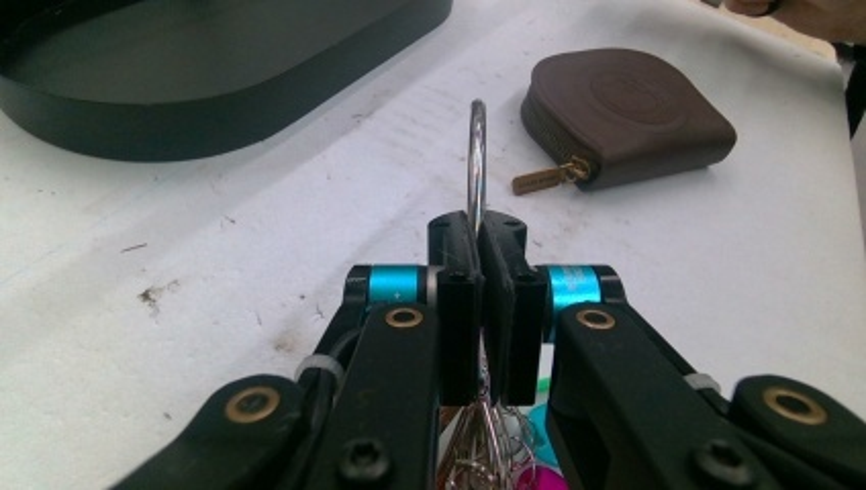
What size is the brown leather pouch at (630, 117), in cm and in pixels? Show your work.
Actual span ≈ 11.1 cm
Opposite edges: (524, 123), (720, 112)
Apparent span = √((720 - 524)² + (123 - 112)²) = 196 px
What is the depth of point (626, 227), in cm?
21.6
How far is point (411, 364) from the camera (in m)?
0.063
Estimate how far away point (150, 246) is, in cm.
16.3
